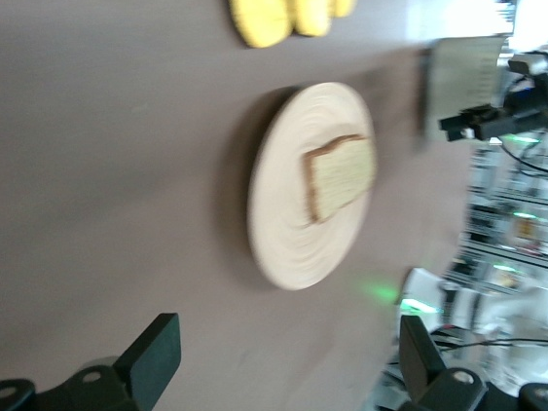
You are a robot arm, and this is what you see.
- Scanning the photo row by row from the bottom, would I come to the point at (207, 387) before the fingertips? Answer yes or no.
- Yes.
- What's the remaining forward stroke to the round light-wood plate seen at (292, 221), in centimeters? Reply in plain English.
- Looking down the gripper's axis, the fingertips are behind the round light-wood plate seen at (292, 221) by 38.4 cm.
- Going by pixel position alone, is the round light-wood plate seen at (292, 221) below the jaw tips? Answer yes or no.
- No.
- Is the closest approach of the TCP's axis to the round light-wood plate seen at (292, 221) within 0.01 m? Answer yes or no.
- no
